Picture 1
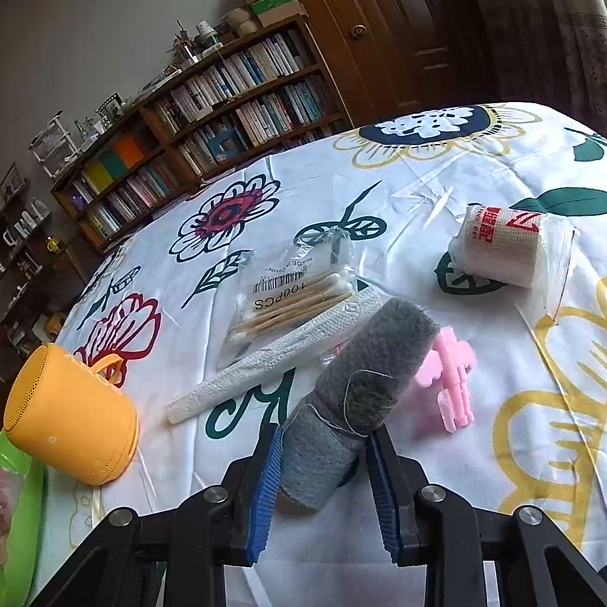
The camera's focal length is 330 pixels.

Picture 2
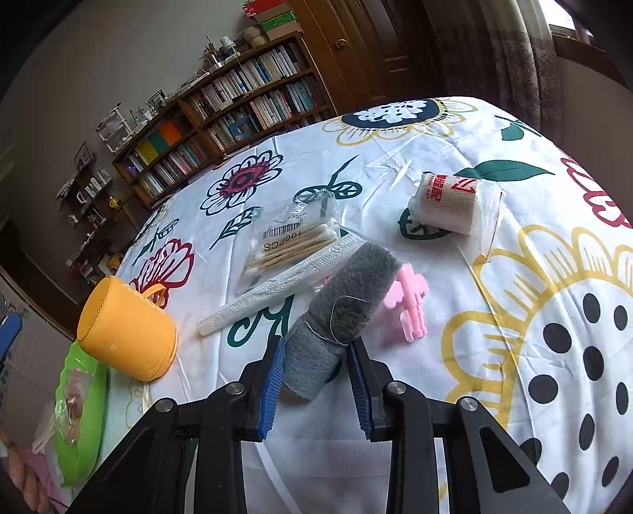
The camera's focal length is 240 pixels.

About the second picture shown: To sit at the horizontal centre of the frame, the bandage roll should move left.
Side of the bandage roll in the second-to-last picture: right.
